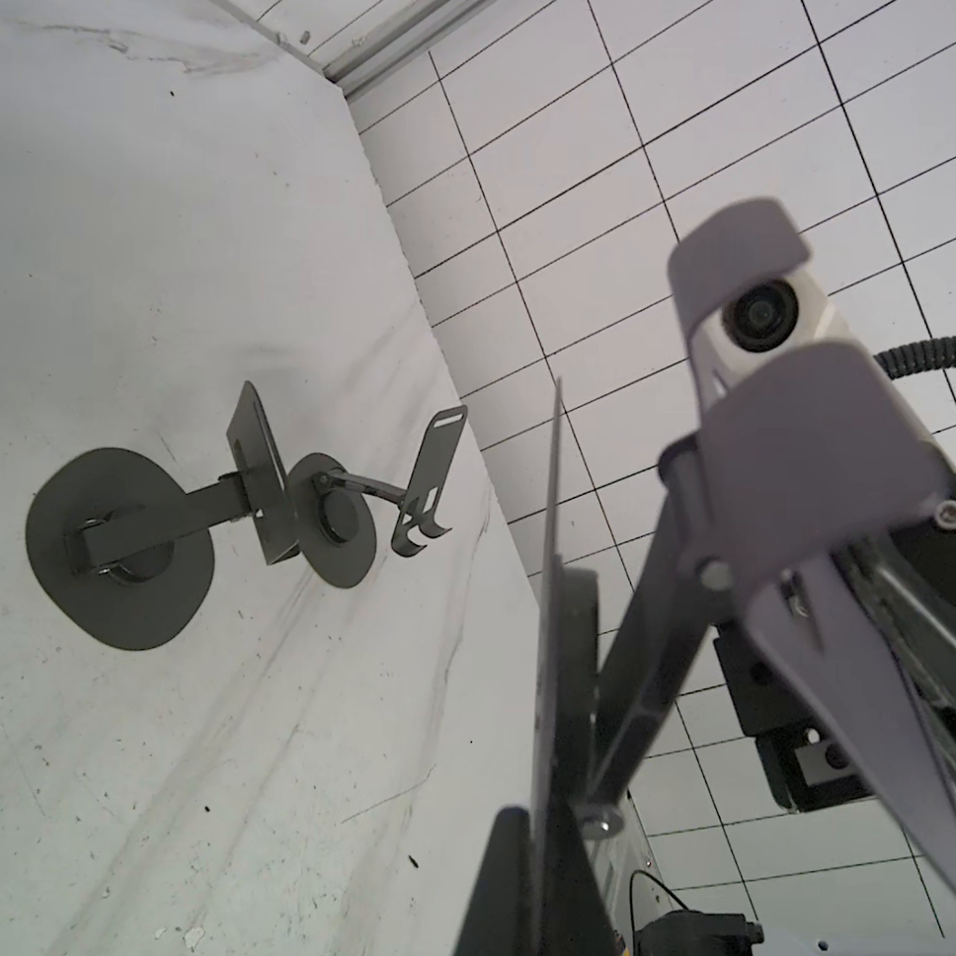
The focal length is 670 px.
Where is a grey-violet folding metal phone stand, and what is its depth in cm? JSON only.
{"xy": [119, 547], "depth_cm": 26.9}
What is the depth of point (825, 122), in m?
0.588
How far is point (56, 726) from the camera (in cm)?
24.4
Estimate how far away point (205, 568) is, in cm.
32.7
